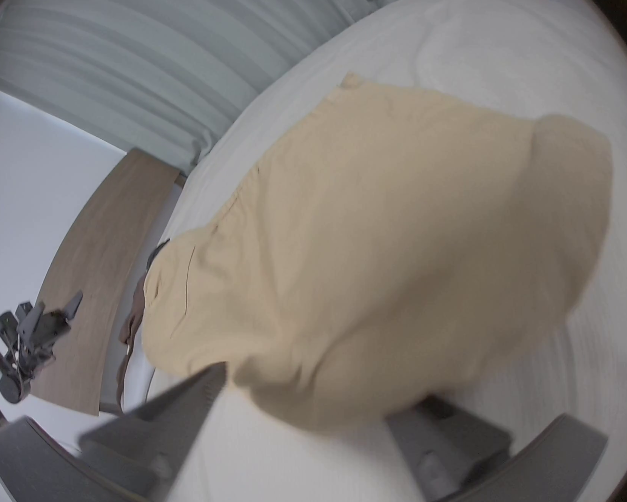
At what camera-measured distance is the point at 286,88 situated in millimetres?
496

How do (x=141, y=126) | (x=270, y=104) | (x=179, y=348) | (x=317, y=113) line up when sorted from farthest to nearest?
(x=141, y=126), (x=270, y=104), (x=317, y=113), (x=179, y=348)

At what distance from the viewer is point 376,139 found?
0.414 ft

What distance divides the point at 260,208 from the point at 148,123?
1348 millimetres

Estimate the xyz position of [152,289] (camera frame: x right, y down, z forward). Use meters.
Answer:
(-0.263, 0.061, 0.254)

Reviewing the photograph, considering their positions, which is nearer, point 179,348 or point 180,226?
point 179,348

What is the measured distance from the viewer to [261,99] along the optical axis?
0.716 metres

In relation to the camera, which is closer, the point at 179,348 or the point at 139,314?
the point at 179,348

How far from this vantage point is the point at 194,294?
0.544ft

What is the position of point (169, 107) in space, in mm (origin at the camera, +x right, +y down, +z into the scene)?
(-808, -865, 816)

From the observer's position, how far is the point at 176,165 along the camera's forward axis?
107.0 centimetres

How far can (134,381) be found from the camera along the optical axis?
0.258 meters

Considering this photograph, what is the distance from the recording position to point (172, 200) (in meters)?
1.054

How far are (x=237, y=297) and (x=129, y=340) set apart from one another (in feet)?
1.762

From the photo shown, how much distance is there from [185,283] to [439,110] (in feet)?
0.882

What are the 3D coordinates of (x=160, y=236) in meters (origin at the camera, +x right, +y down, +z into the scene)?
(-0.858, -0.097, 0.911)

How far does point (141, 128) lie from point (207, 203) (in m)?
1.099

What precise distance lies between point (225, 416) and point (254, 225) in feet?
0.575

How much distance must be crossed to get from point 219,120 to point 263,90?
31.6cm

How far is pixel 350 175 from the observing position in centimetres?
12.7

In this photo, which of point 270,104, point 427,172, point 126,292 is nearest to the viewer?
point 427,172

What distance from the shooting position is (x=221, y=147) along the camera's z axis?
75.0cm

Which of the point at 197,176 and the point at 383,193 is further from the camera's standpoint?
the point at 197,176
